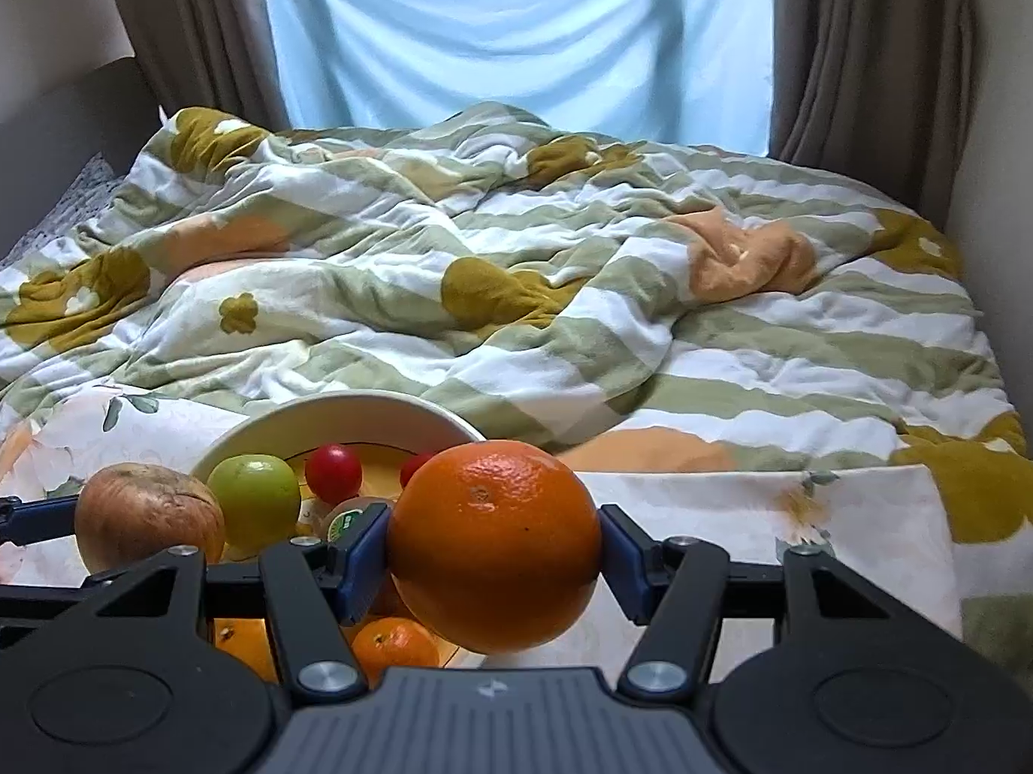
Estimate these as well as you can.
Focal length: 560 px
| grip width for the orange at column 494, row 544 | 1.9 inches |
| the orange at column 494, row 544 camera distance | 4.3 inches |
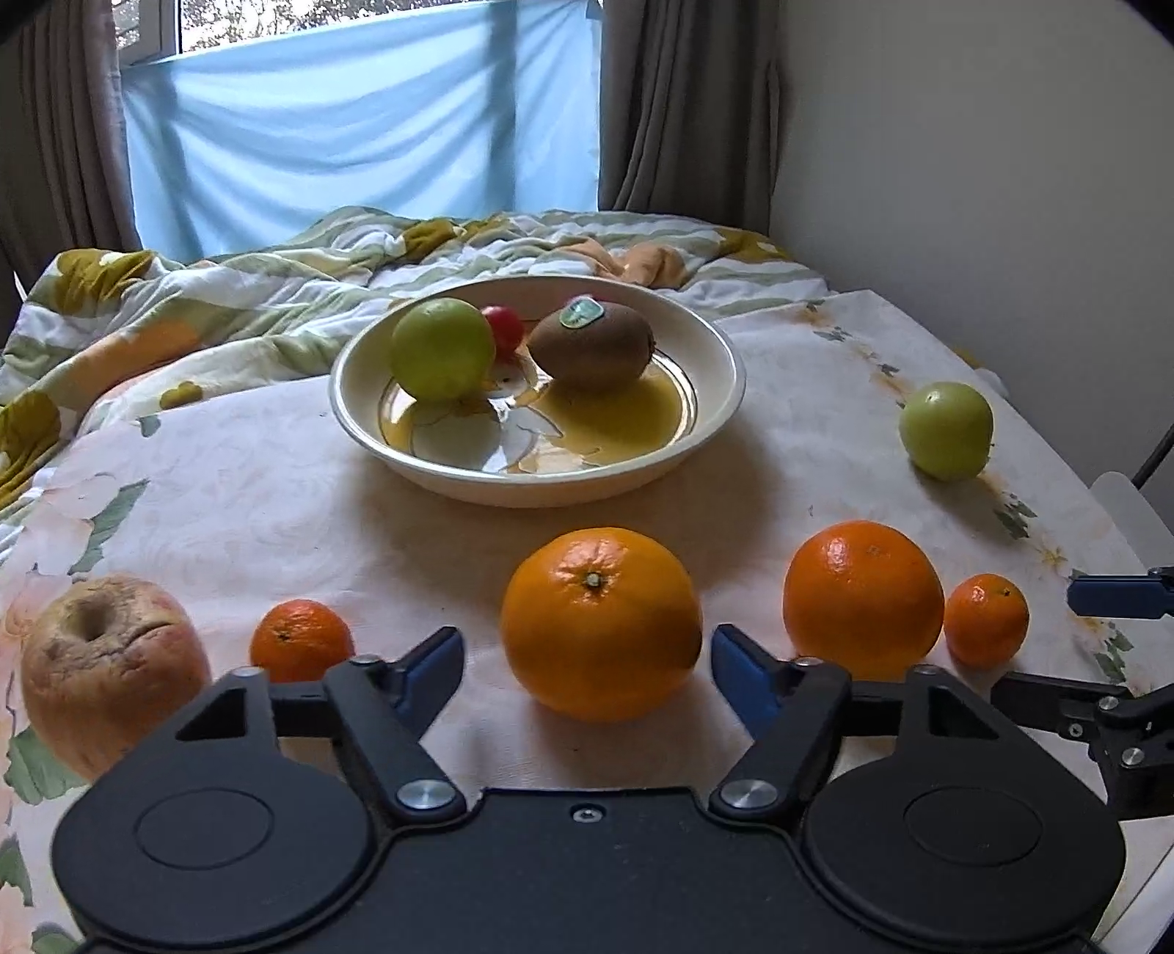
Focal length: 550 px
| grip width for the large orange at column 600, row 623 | 2.2 inches |
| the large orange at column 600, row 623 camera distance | 5.4 inches |
